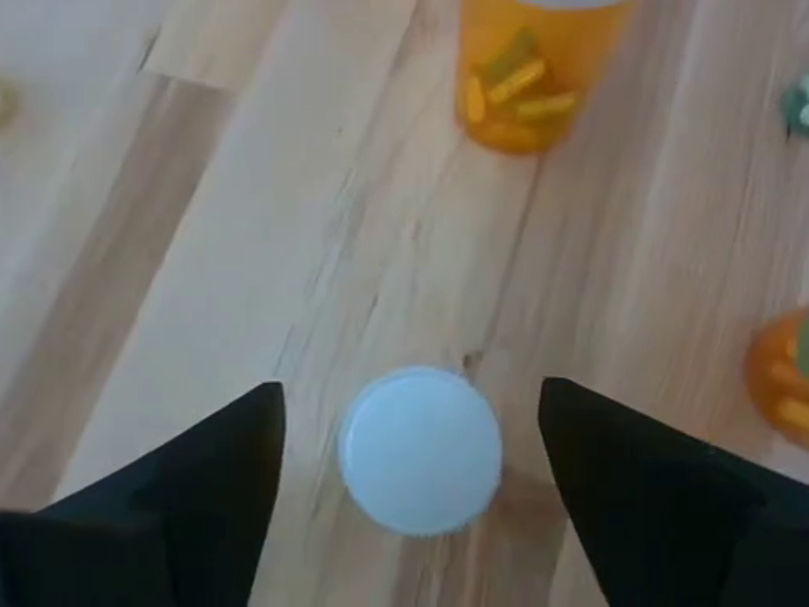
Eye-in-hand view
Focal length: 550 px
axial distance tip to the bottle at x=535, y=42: 1.5 in
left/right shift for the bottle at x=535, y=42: right by 1.2 in
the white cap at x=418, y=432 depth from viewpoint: 3.5 in
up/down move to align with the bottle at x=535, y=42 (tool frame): up by 2.8 in
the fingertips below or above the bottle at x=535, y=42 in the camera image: below
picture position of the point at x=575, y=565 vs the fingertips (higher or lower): lower
